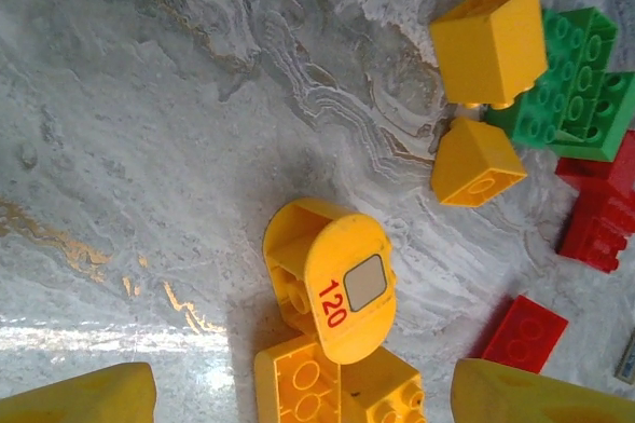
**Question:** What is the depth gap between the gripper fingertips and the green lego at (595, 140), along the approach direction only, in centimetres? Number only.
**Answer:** 17.0

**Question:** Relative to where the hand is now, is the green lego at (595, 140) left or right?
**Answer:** right

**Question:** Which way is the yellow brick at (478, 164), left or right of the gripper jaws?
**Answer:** right

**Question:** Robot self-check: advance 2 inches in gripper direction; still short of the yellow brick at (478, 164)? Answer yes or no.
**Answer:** Yes

